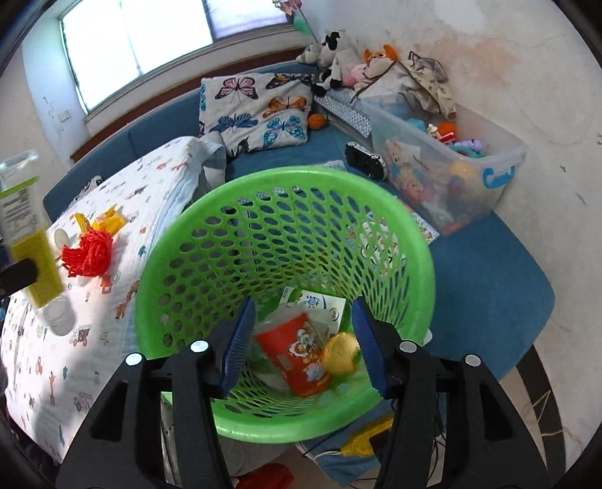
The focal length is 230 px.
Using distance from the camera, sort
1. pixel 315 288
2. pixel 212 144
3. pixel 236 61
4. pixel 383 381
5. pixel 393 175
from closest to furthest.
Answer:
1. pixel 383 381
2. pixel 315 288
3. pixel 212 144
4. pixel 393 175
5. pixel 236 61

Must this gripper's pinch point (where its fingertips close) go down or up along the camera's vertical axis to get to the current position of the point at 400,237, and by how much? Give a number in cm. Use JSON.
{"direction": "up", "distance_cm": 4.1}

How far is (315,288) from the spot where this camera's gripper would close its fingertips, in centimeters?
27.7

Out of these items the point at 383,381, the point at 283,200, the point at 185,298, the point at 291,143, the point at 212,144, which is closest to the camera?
the point at 383,381

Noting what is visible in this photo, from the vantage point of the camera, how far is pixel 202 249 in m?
0.267

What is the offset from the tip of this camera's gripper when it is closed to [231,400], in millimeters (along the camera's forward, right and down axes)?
(21, -60, 92)

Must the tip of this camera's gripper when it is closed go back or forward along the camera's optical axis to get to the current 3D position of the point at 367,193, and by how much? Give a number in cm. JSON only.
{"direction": "forward", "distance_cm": 9.5}

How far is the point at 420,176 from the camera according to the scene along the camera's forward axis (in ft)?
1.648

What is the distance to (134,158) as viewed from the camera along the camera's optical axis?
3.421ft

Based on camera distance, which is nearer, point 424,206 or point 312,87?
point 424,206

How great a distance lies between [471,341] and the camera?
34.5cm

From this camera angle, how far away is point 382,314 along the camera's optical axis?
0.242m

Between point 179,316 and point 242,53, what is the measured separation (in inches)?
78.22

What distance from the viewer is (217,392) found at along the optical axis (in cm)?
6.1

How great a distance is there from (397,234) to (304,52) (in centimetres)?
129.4

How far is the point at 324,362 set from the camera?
0.249 meters

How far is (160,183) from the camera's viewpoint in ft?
1.114

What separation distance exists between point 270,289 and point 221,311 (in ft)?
0.351

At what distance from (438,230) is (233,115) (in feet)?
3.299

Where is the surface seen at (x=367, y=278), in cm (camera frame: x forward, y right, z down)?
(29.2, 8.3, 4.7)

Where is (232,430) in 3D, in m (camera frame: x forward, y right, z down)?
(0.102, -0.043, 0.114)

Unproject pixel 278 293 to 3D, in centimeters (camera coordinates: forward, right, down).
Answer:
(40.0, -4.2, 8.9)

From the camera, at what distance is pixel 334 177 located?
0.246 m

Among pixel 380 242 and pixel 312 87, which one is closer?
pixel 380 242

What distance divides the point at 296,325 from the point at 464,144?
63.7 cm

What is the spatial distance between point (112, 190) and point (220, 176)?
0.398 meters

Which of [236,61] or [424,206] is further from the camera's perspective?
[236,61]
